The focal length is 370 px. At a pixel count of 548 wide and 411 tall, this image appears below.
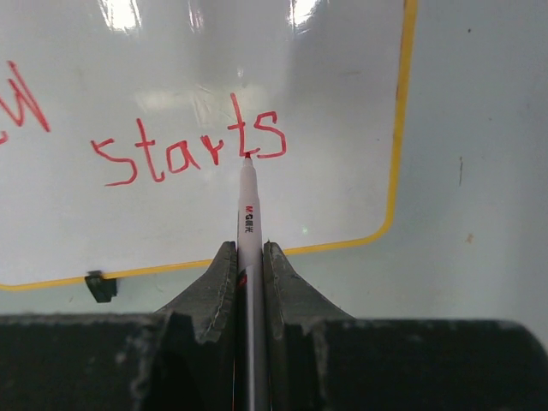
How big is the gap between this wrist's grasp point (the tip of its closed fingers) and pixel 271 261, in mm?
35

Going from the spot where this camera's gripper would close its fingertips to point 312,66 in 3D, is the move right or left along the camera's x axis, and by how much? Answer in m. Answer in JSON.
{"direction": "right", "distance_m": 0.029}

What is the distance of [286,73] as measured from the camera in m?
0.206

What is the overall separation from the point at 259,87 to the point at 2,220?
21.9 cm

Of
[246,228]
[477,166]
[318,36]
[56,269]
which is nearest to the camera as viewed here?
[246,228]

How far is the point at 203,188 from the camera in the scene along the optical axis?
25.7 centimetres

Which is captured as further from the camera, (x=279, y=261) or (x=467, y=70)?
(x=467, y=70)

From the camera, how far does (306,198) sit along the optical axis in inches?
10.51

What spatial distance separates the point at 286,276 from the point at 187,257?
0.215m

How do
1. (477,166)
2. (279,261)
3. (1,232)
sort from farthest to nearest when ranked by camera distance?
(477,166)
(1,232)
(279,261)

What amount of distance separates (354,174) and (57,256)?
0.805 ft

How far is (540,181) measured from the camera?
0.324m

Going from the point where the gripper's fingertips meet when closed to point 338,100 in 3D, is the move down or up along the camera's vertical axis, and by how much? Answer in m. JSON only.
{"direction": "up", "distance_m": 0.079}

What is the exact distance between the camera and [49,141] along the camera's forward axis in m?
0.226

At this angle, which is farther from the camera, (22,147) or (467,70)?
(467,70)

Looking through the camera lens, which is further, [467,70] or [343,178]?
[467,70]

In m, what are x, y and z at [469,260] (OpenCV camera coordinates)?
(0.165, 0.047, 0.320)

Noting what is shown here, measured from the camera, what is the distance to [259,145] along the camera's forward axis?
0.236 m

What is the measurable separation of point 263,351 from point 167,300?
0.826ft

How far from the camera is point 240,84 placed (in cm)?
20.9

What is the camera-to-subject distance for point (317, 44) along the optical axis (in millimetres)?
196

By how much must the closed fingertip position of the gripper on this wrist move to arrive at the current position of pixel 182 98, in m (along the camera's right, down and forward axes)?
(-0.045, -0.081, 0.064)

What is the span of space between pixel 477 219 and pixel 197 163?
0.242 metres

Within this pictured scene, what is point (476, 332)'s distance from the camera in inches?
1.36

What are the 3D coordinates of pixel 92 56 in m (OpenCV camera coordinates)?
(-0.099, -0.081, 0.195)

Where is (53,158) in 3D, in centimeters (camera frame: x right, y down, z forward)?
(-14.6, -3.1, 23.4)

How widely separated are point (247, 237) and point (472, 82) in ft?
0.975
